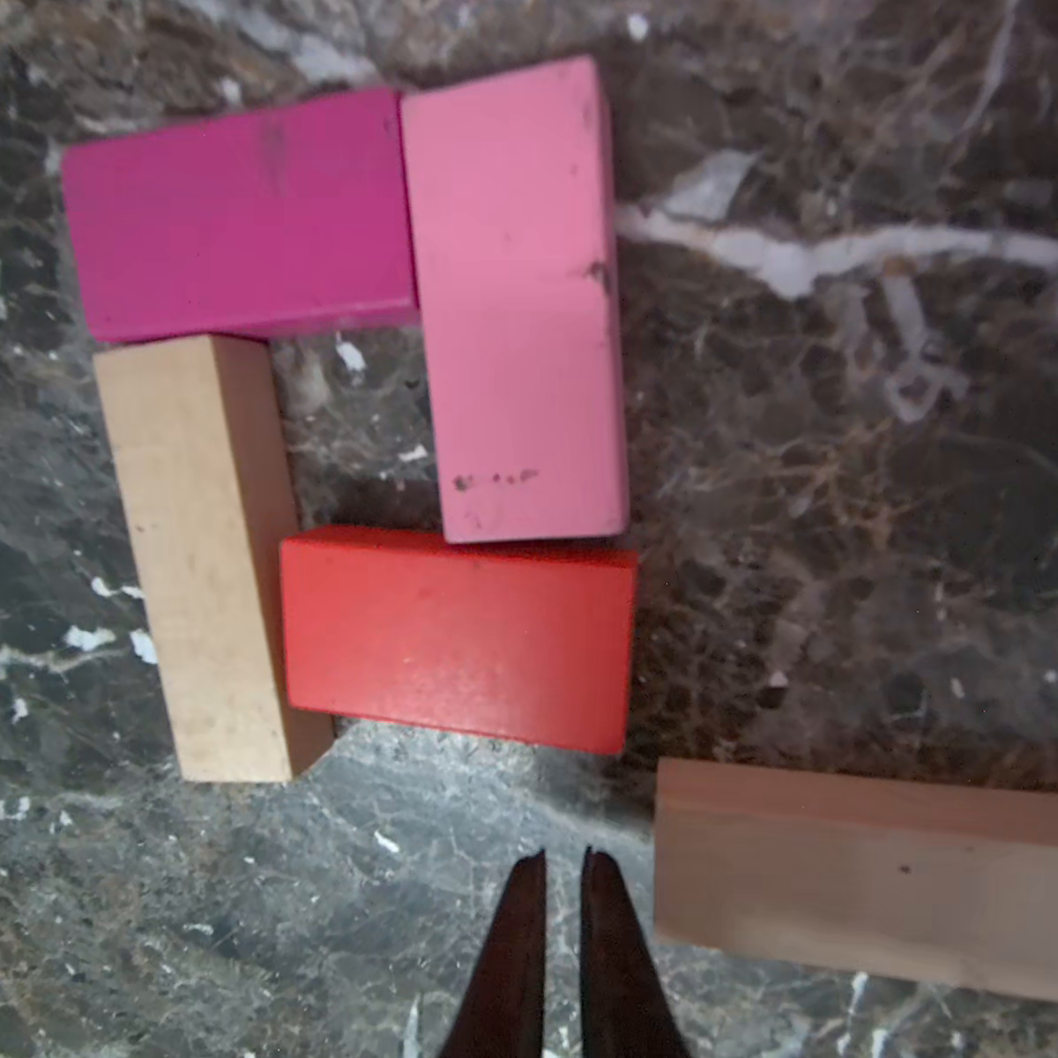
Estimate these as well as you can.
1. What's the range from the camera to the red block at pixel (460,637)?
9.7 cm.
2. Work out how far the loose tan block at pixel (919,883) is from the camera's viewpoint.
Around 9.1 cm.
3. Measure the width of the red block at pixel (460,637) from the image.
About 3.0 cm.
